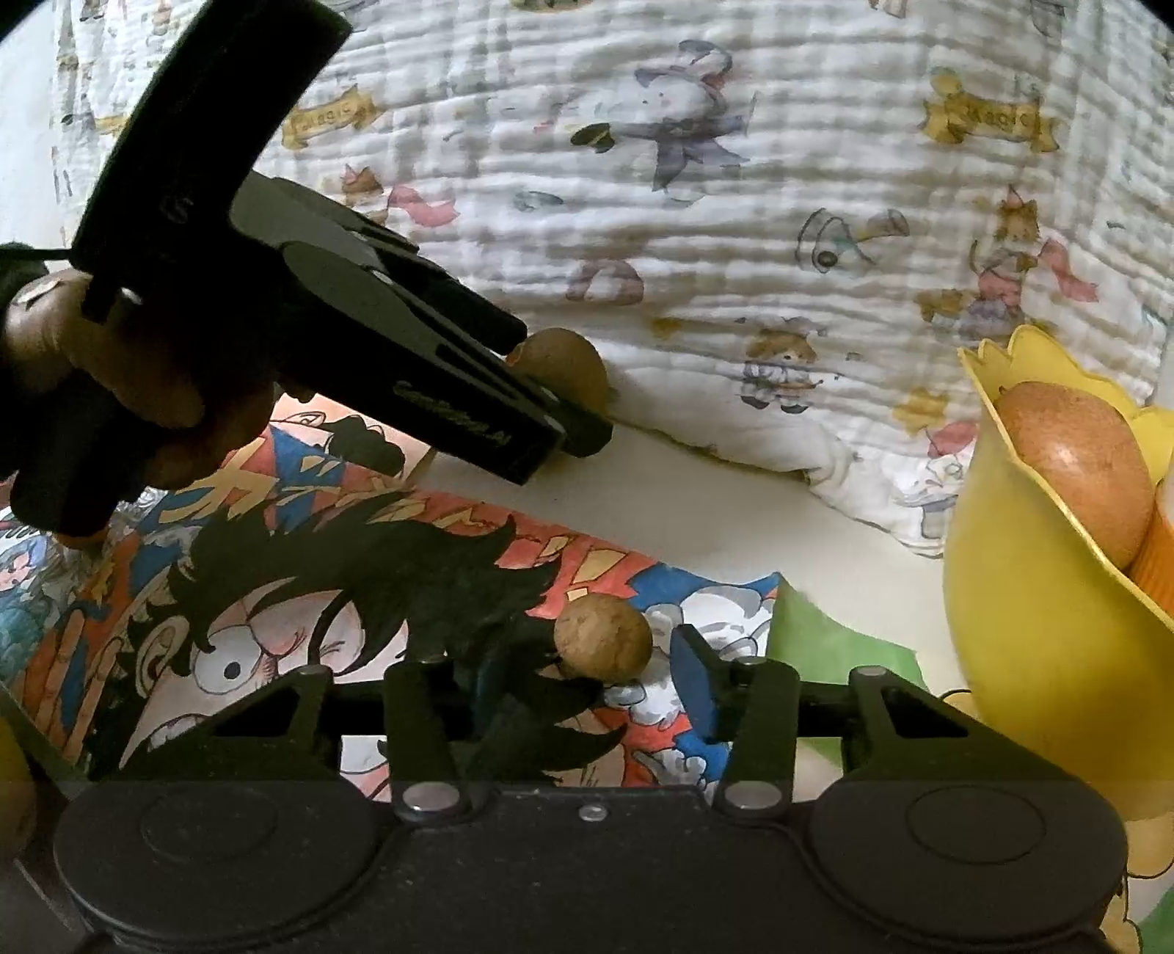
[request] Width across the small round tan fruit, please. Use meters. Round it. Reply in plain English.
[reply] 0.03 m, roughly.
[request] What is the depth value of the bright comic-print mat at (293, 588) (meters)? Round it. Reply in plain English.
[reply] It's roughly 0.18 m from the lens.
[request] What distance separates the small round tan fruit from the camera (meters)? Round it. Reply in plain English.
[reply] 0.16 m.
